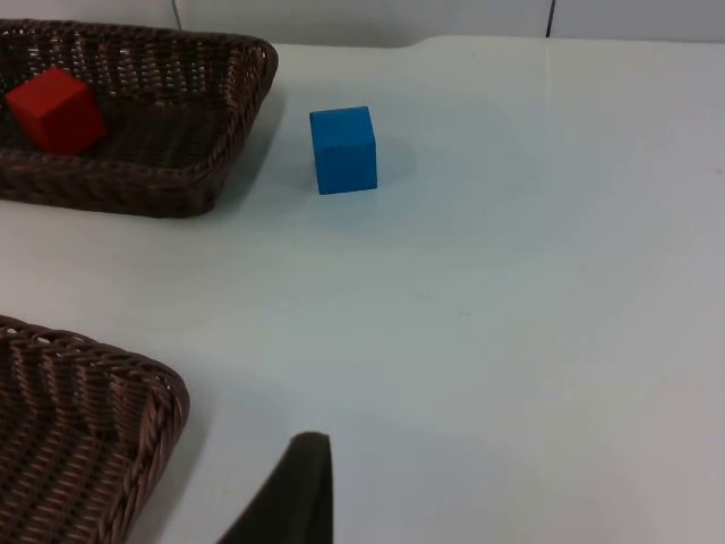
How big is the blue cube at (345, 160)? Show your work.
Physical size ≈ 6.8 cm
Opposite edges: (340, 109), (349, 191)
Size in pixels = √((349 − 340)² + (191 − 109)²) = 82 px
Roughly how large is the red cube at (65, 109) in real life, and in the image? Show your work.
Physical size ≈ 6.4 cm
Opposite edges: (26, 132), (92, 94)
Size in pixels = √((92 − 26)² + (132 − 94)²) = 76 px
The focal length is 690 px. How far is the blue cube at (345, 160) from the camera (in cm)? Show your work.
Depth = focal length × physical size ÷ size in pixels = 690 × 6.8 ÷ 82 = 57.2 cm
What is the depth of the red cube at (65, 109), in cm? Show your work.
Depth = focal length × physical size ÷ size in pixels = 690 × 6.4 ÷ 76 = 58.1 cm
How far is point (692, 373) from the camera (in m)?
0.453
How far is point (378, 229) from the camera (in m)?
0.552
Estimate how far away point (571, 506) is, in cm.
39.9
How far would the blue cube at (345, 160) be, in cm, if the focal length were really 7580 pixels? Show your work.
Depth = focal length × physical size ÷ size in pixels = 7580 × 6.8 ÷ 82 = 628.6 cm
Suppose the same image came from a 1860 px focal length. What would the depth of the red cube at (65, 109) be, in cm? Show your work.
Depth = focal length × physical size ÷ size in pixels = 1860 × 6.4 ÷ 76 = 156.6 cm
